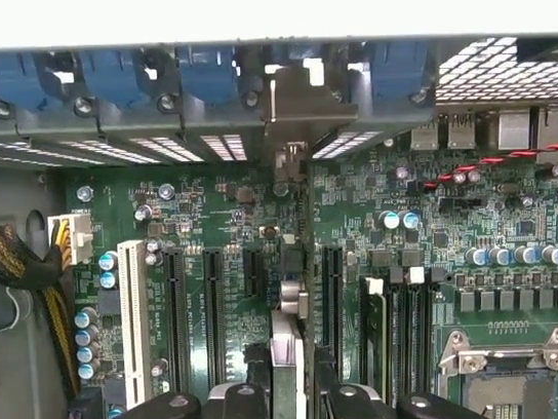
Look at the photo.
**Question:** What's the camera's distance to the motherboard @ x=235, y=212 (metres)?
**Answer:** Approximately 0.208 m

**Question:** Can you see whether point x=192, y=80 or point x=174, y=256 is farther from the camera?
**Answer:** Point x=174, y=256

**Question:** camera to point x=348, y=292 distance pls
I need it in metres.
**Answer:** Approximately 0.211 m

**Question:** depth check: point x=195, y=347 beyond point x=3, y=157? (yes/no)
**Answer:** Yes

